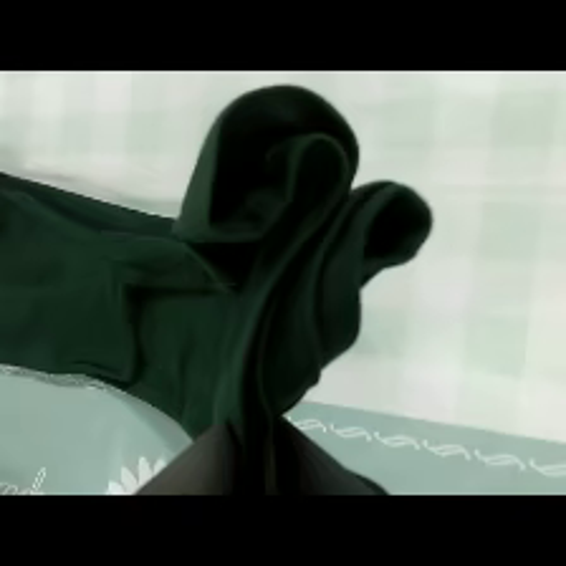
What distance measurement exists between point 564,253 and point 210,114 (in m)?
0.297

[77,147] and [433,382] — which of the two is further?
[77,147]

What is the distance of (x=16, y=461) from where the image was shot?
21.99 inches

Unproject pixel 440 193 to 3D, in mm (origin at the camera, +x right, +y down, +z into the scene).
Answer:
(142, -88, 421)

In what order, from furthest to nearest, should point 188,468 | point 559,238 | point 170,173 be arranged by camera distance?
1. point 170,173
2. point 559,238
3. point 188,468

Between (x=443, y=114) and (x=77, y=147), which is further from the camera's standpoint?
(x=77, y=147)

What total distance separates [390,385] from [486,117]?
20.3 centimetres

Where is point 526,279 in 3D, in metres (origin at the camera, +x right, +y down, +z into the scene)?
(0.192, -0.024, 0.397)

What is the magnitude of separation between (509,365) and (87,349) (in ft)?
1.138

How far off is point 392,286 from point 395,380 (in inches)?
2.75

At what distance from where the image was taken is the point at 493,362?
40.5 cm

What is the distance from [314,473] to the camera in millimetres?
142

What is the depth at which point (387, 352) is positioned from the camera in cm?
43.4

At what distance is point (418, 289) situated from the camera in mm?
426

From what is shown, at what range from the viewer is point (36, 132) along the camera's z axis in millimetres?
579

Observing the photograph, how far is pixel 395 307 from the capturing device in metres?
0.433

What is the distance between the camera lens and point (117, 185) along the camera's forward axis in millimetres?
538

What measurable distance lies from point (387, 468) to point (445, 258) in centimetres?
16.1

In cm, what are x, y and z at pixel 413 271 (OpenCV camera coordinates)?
(12.4, -3.2, 42.8)

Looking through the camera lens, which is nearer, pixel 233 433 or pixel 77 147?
pixel 233 433

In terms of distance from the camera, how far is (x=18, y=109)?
1.934 ft

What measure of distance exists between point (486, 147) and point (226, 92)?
21.6 centimetres

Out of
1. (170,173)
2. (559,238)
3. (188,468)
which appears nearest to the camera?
(188,468)
